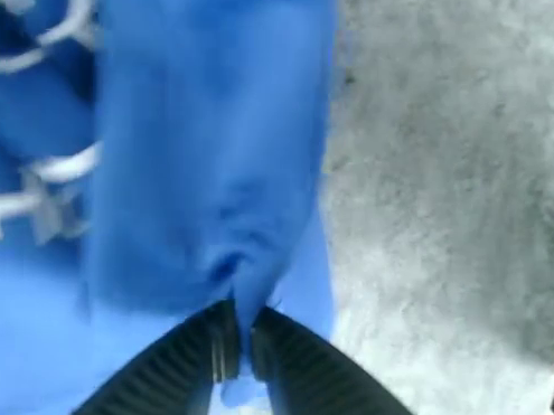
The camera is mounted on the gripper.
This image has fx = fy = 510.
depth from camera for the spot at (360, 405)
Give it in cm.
9 cm.
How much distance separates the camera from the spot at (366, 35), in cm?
13 cm.
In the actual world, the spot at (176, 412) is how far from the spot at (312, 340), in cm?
4 cm.
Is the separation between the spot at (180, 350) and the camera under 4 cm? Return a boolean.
False
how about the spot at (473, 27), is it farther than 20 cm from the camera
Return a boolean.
False
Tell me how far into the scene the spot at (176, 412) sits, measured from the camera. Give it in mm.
92 mm.
